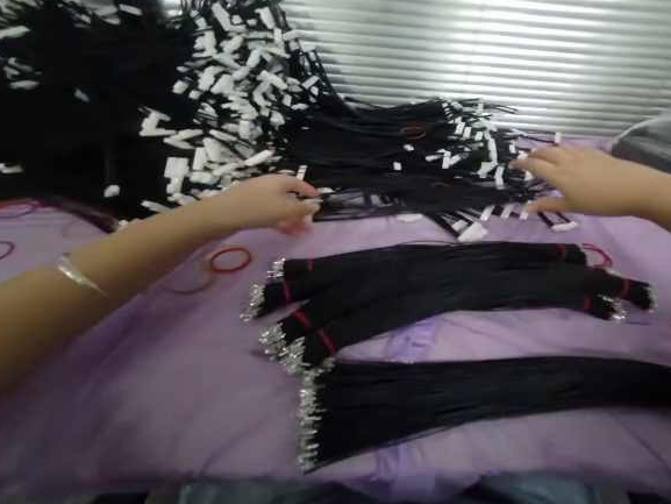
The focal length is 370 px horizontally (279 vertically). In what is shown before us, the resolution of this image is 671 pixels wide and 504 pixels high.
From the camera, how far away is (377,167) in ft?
1.552

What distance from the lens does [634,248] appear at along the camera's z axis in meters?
0.360

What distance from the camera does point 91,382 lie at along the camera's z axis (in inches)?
12.06

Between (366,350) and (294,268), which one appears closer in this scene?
(366,350)

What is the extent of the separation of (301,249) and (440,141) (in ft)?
0.932

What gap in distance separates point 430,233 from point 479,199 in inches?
3.94

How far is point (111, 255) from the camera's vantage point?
0.265 meters

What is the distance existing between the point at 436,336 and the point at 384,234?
0.492 feet

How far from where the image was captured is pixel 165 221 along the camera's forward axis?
27.4 centimetres

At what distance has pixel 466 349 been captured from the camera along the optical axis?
0.302 metres

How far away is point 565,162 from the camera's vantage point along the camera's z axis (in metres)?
0.298

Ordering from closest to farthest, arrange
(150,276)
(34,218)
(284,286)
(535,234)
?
(150,276)
(284,286)
(535,234)
(34,218)

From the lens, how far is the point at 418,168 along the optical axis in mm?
470

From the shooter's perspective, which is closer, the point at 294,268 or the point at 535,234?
the point at 294,268

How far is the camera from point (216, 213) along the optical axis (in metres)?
0.290

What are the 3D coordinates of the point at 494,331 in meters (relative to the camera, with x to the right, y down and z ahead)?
(0.133, 0.086, 0.312)

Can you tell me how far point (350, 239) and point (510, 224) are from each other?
188 millimetres

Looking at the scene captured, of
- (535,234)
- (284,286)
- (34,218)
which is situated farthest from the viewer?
(34,218)

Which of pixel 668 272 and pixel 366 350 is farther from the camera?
pixel 668 272

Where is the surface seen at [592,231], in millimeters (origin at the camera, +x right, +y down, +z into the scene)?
(298, -27, 386)

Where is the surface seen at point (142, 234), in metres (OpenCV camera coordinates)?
(-0.122, -0.018, 0.268)

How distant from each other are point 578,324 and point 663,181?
17.3 cm

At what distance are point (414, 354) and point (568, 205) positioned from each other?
0.708 feet
